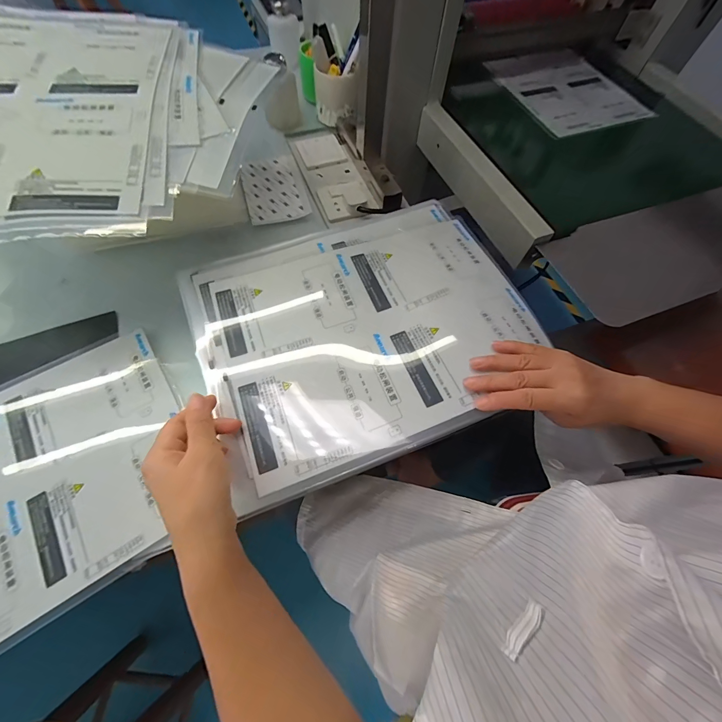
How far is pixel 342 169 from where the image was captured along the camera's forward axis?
642 millimetres

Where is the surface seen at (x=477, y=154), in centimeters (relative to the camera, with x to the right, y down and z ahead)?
(22.6, -39.9, 61.0)

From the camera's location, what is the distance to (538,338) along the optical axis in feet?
1.193

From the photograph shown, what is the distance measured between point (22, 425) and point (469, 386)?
53.4 cm

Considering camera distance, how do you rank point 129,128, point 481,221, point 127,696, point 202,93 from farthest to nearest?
point 127,696
point 481,221
point 202,93
point 129,128

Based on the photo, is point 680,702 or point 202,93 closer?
point 680,702

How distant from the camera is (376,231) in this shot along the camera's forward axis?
0.457 meters

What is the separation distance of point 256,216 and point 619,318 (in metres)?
0.600

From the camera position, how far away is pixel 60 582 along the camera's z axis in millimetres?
321

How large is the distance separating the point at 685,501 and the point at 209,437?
1.185ft

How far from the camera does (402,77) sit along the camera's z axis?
2.257 feet

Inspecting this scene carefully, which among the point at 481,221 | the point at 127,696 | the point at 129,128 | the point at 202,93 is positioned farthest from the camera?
the point at 127,696

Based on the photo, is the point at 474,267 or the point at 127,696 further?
the point at 127,696

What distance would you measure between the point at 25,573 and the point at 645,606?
1.737 ft

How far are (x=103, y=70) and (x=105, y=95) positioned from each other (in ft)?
0.227

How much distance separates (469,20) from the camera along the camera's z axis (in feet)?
2.174

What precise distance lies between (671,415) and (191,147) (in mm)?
583

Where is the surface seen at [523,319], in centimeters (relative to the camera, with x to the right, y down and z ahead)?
(19.4, -5.0, 37.7)

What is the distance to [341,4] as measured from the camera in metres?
0.642

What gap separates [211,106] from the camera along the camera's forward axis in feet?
1.291

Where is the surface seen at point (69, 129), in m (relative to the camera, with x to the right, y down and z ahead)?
(-0.329, -0.261, 0.357)

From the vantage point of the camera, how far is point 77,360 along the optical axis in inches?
16.86

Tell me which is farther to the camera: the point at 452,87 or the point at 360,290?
the point at 452,87
